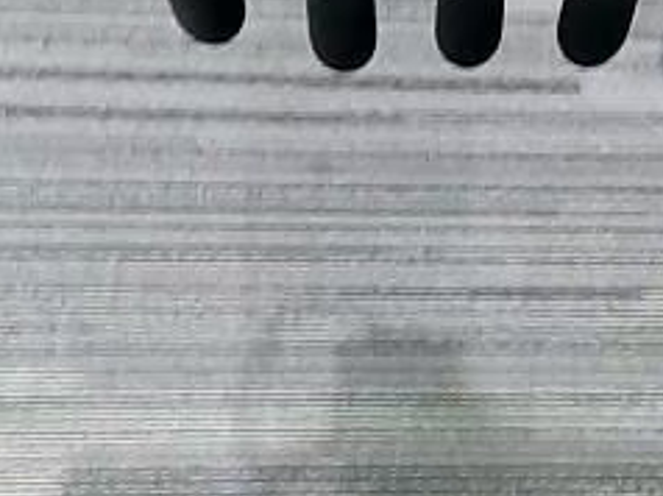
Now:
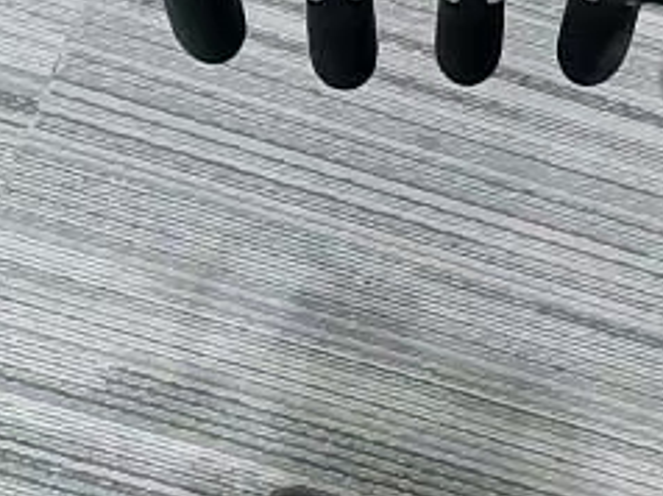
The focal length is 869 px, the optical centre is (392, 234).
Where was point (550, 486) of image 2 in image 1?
[529, 458]
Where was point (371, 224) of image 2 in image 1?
[284, 258]
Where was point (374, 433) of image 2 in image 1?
[342, 457]
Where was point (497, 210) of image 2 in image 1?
[400, 211]
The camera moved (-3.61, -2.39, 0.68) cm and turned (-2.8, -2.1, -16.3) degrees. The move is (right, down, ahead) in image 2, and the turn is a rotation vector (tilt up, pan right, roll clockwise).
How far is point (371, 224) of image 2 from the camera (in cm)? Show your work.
In image 1: (284, 258)
Lens distortion: small
Corrected for the turn = (284, 258) rotated by (2.8, 2.1, 16.3) degrees = (319, 189)
Parallax in x = 319 - 371 = -52 px
Pixels from centre = 319 - 392 = -73 px
Depth = (focal length * move right - pixels from centre * move ahead) / parallax = (869 * (-3.61) - (-73) * 0.68) / (-52) = (-3137.09 - (-49.64)) / (-52) = -3087.45 / (-52) = 59.4 cm
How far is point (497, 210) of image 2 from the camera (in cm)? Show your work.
In image 1: (400, 211)
Lens distortion: small
Corrected for the turn = (400, 211) rotated by (2.8, 2.1, 16.3) degrees = (444, 177)
Parallax in x = 444 - 497 = -53 px
Pixels from centre = 444 - 392 = 52 px
Depth = (focal length * move right - pixels from centre * move ahead) / parallax = (869 * (-3.61) - 52 * 0.68) / (-53) = (-3137.09 - 35.36) / (-53) = -3172.45 / (-53) = 59.9 cm
